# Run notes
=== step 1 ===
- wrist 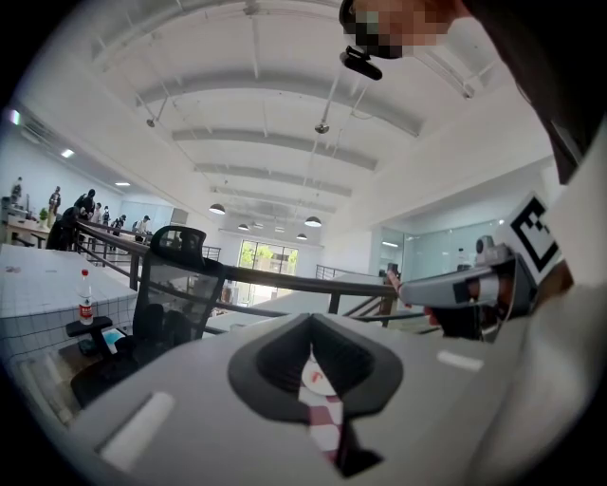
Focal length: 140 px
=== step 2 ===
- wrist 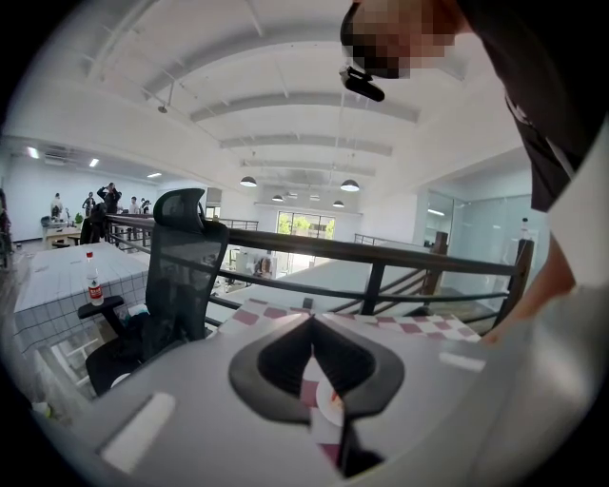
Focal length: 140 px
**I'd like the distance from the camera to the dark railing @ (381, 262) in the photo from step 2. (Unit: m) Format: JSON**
{"result_m": 0.56}

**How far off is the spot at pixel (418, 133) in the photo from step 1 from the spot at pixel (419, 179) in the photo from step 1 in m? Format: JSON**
{"result_m": 0.94}

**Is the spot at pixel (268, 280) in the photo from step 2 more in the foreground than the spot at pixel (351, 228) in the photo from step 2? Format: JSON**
{"result": true}

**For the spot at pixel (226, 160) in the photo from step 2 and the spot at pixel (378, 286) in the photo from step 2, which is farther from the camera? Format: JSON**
{"result": "spot at pixel (226, 160) in the photo from step 2"}

